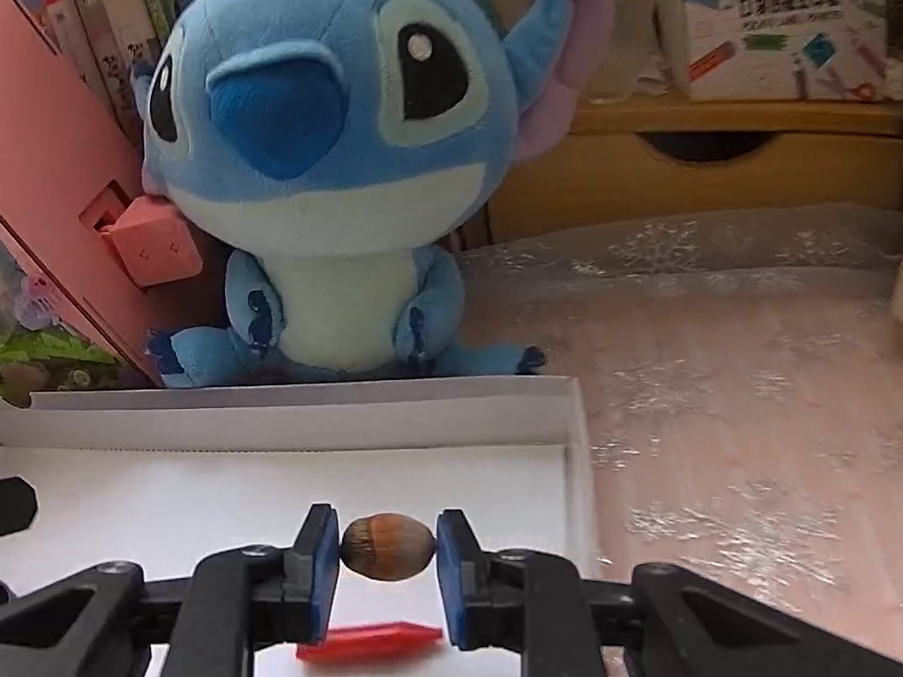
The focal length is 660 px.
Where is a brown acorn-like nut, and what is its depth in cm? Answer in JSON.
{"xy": [385, 548], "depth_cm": 13.5}
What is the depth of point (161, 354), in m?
0.264
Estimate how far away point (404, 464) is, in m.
0.246
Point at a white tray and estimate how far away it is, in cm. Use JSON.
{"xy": [160, 480], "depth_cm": 26.5}
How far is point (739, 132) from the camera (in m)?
0.279
